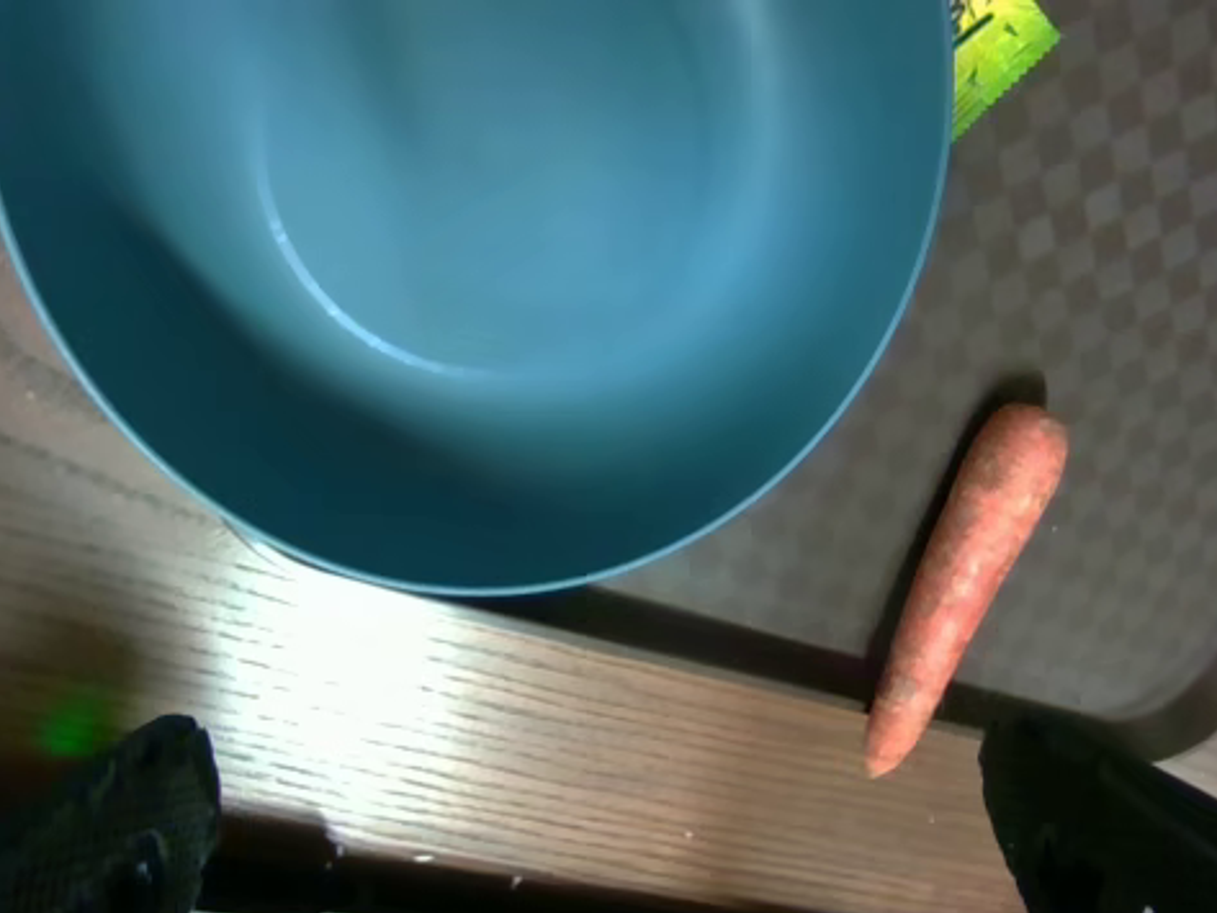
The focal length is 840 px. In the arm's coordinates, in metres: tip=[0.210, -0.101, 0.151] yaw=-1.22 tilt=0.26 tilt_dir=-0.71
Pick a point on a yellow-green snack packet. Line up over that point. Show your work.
Yellow-green snack packet: at (1012, 42)
Going straight down, the gripper lands at: (470, 415)
Error right in the image ≈ 0.151 m
Error up in the image ≈ 0.099 m
Image right, in the arm's axes = (cos(yaw), sin(yaw)) = (cos(-1.22), sin(-1.22)) = (0.344, -0.939)
Image up, in the arm's axes = (-sin(yaw), cos(yaw)) = (0.939, 0.344)
Move = error right × image right + error up × image up = 0.151 × (0.344, -0.939) + 0.099 × (0.939, 0.344) = (0.145, -0.108) m
Target = tip + move = (0.210, -0.101) + (0.145, -0.108) = (0.355, -0.209) m
Length of the move = √(0.145² + (-0.108)²) = 0.181 m
Lined up before moving (within 0.02 m)? 0.181 ≥ 0.02, so no
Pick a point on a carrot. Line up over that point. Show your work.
Carrot: at (1012, 466)
Going straight down, the gripper lands at: (470, 415)
Error right in the image ≈ 0.166 m
Error up in the image ≈ -0.021 m
Image right, in the arm's axes = (cos(yaw), sin(yaw)) = (cos(-1.22), sin(-1.22)) = (0.344, -0.939)
Image up, in the arm's axes = (-sin(yaw), cos(yaw)) = (0.939, 0.344)
Move = error right × image right + error up × image up = 0.166 × (0.344, -0.939) + (-0.021) × (0.939, 0.344) = (0.037, -0.163) m
Target = tip + move = (0.210, -0.101) + (0.037, -0.163) = (0.247, -0.264) m
Length of the move = √(0.037² + (-0.163)²) = 0.167 m
Lined up before moving (within 0.02 m)? 0.167 ≥ 0.02, so no
